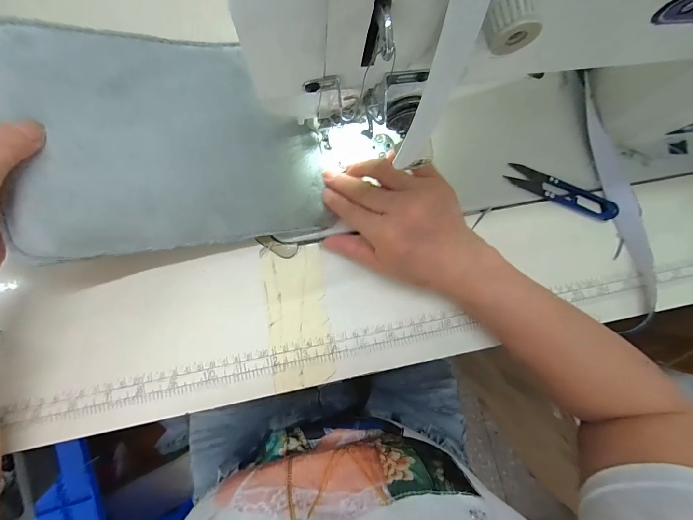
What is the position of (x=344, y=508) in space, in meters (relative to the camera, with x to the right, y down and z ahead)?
(-0.001, 0.159, 0.215)

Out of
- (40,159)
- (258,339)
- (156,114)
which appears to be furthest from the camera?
(258,339)

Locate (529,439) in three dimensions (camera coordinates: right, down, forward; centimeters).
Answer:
(51.8, 50.6, 94.5)

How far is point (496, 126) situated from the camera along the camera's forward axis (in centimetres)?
31.1

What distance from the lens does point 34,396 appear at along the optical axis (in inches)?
10.34

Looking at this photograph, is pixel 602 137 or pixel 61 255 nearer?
pixel 61 255

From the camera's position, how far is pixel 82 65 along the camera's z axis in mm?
227

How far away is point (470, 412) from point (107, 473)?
0.951 m

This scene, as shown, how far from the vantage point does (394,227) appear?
233 mm

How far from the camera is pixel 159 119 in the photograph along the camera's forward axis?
0.242m

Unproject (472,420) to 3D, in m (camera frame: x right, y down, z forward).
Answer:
(0.389, 0.495, 1.029)

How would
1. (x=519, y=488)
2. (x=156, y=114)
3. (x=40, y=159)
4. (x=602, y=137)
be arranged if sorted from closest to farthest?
(x=40, y=159)
(x=156, y=114)
(x=602, y=137)
(x=519, y=488)

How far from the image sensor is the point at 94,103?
22.8cm

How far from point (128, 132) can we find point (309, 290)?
17.6cm

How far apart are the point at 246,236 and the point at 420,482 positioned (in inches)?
8.38

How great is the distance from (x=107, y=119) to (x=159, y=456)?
91.4 cm

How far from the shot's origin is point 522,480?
103.7cm

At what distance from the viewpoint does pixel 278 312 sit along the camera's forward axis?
28.6cm

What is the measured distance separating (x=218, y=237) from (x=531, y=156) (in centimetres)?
28.5

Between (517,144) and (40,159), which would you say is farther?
(517,144)

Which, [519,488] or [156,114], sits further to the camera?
[519,488]

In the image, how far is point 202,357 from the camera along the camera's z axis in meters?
0.278
